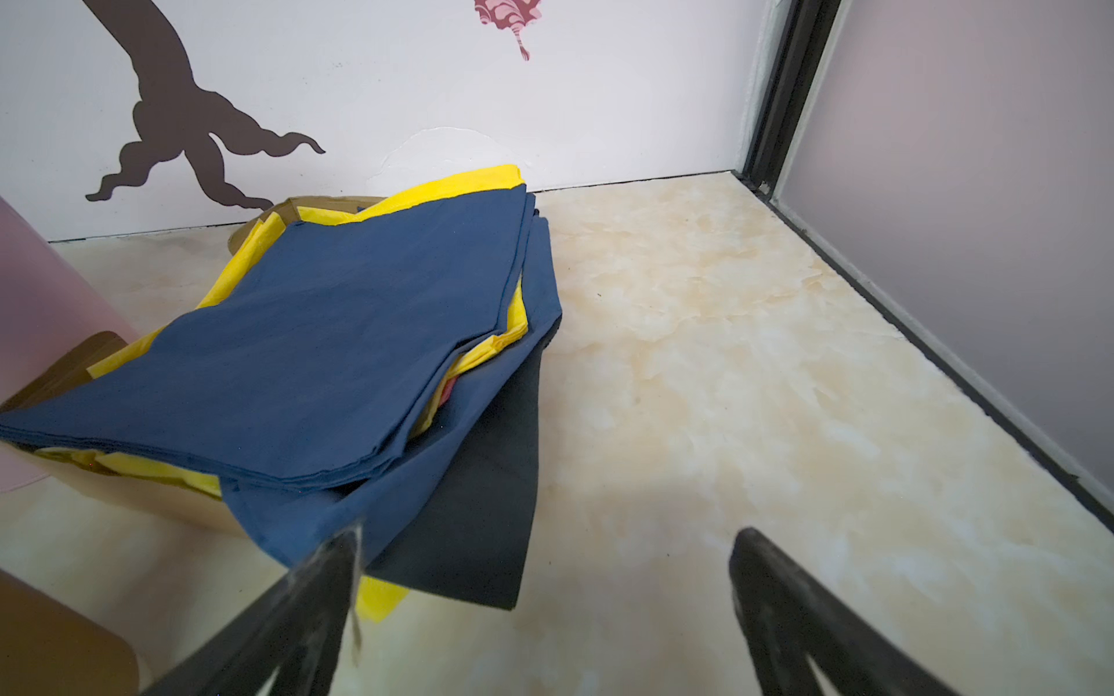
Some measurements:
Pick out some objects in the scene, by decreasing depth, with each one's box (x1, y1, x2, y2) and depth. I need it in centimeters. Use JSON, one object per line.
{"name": "dark blue fabric bag", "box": [0, 186, 538, 490], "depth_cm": 18.2}
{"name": "dark blue fabric bag", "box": [221, 217, 562, 565], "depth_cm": 11.5}

